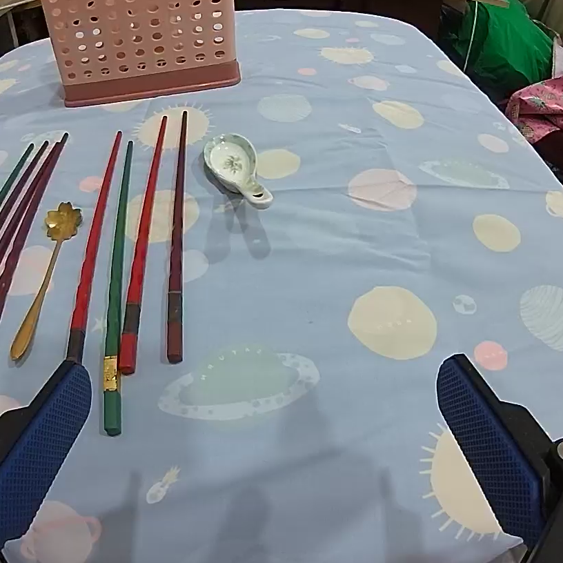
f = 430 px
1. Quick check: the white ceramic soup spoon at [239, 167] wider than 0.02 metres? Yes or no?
Yes.
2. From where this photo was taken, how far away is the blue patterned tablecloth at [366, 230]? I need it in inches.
It's 10.3 inches away.
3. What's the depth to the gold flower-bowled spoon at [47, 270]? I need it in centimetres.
Estimated at 24.2 centimetres.
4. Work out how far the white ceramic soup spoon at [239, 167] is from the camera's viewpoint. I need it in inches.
12.0 inches, roughly.
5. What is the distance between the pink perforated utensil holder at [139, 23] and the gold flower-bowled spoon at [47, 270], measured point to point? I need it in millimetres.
Close to 242 millimetres.
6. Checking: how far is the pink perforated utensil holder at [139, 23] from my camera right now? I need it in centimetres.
Somewhere near 34.2 centimetres.
